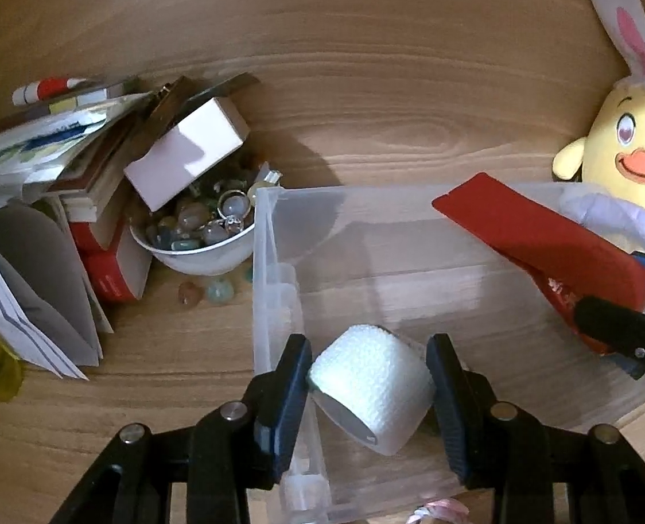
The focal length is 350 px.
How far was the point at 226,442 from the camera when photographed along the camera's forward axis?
69mm

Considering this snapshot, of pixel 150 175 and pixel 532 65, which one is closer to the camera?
pixel 150 175

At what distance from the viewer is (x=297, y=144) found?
0.27 metres

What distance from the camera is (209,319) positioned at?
8.91 inches

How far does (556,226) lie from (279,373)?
0.507 ft

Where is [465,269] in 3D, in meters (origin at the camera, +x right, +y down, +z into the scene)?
(0.106, 0.006, 0.249)

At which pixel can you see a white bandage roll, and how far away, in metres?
(372, 387), 0.091 metres

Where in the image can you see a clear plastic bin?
[280,252]

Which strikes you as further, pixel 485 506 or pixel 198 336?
pixel 198 336

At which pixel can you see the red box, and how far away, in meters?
[544, 241], 0.150 meters

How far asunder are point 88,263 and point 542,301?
0.32 meters

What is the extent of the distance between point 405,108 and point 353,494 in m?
0.27

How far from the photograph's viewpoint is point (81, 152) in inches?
5.95

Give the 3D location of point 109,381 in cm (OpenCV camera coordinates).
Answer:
(-14.1, 7.6, 19.0)

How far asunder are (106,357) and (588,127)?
479 mm

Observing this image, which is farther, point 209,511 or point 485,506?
point 485,506

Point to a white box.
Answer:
[188,155]

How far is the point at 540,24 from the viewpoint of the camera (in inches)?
7.99

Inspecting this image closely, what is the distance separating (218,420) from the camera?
0.08 meters

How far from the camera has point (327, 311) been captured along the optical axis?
8.95 inches

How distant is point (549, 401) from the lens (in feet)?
0.56
